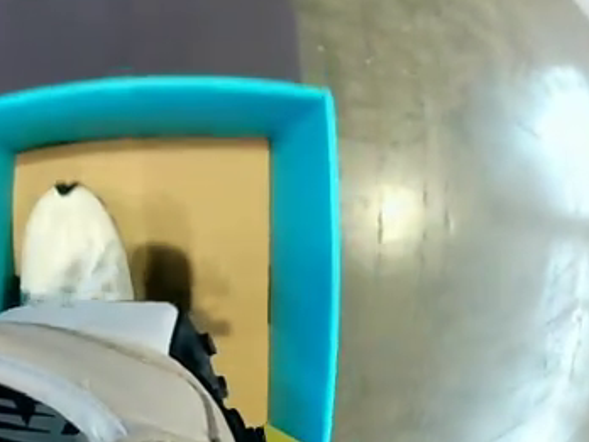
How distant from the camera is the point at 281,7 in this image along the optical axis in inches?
16.12

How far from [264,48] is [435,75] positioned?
150.1 cm

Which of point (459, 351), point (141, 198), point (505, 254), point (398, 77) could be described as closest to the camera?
point (141, 198)

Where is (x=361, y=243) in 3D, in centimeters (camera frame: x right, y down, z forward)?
(26.3, 8.0, 138.5)

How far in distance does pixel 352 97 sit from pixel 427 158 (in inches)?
17.40

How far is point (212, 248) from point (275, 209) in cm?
7.7

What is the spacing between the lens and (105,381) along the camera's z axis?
0.210 feet

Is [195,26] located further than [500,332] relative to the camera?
No

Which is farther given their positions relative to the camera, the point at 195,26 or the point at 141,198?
the point at 195,26

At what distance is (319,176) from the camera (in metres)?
0.28

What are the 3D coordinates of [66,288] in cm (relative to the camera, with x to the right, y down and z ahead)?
(-17.6, 4.6, 23.3)

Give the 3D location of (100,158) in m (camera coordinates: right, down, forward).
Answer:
(-0.190, -0.071, 0.319)

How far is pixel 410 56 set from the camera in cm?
152.2

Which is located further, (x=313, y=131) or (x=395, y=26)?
(x=395, y=26)

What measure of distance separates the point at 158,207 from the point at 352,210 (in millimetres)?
1089

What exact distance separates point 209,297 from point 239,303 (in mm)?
35

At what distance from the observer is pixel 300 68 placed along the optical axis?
1.368 ft

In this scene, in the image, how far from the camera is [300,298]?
1.035 ft

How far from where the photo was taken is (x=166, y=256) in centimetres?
34.5

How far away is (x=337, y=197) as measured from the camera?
269 millimetres

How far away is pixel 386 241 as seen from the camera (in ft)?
4.72

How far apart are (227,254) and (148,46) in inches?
10.02

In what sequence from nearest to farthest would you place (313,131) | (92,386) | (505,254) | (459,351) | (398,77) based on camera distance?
(92,386), (313,131), (398,77), (459,351), (505,254)
